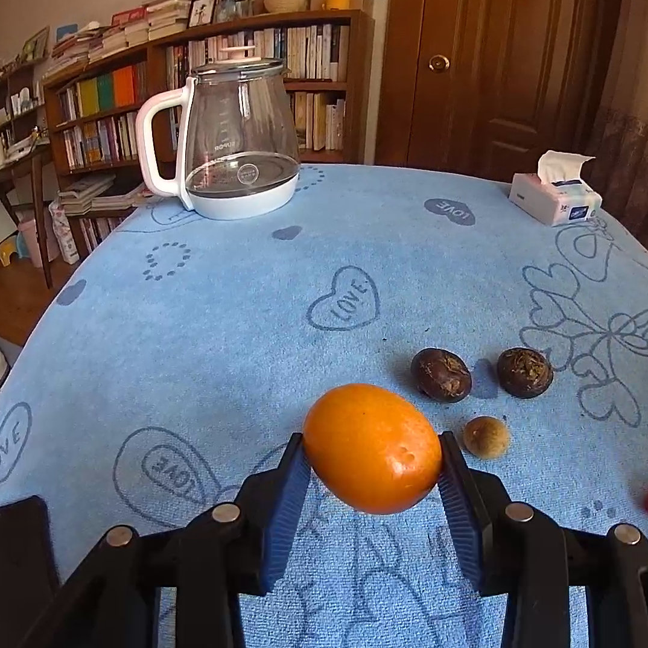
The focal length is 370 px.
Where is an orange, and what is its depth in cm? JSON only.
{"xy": [370, 445], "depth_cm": 9.7}
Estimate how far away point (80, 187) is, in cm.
132.1
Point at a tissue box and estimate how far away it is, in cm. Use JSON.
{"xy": [555, 195], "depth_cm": 43.1}
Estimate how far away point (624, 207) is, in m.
0.854
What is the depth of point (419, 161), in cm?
130.8
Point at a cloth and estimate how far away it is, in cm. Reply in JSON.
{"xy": [189, 344], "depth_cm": 25.2}
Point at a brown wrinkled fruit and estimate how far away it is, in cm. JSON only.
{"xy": [441, 374], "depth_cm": 22.2}
